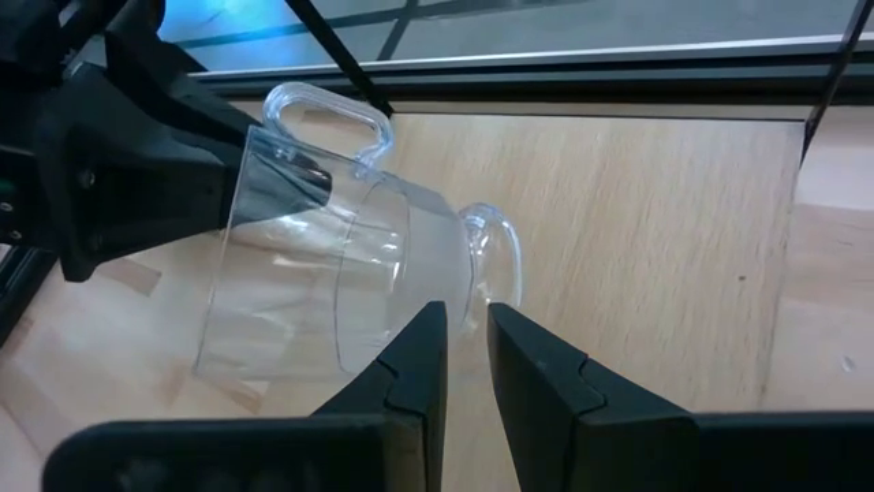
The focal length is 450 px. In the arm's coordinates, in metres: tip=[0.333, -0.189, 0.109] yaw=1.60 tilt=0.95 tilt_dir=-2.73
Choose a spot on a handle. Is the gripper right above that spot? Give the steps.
Handle: at (292, 93)
Going straight down, the gripper lands at: (554, 378)
Offset right in the picture: about -0.054 m
Offset up in the picture: about 0.081 m
Picture right, in the arm's axes = (cos(yaw), sin(yaw)) = (cos(1.60), sin(1.60)) = (-0.029, 1.000)
Picture up, in the arm's axes = (-sin(yaw), cos(yaw)) = (-1.000, -0.029)
Move = offset right * picture right + offset up * picture up = -0.054 * (-0.029, 1.000) + 0.081 * (-1.000, -0.029) = (-0.079, -0.056) m
Goal = tip + move = (0.333, -0.189) + (-0.079, -0.056) = (0.254, -0.245) m
Length of the move = sqrt((-0.079)^2 + (-0.056)^2) = 0.097 m
Lined up (within 0.02 m)? 0.097 >= 0.02, so no
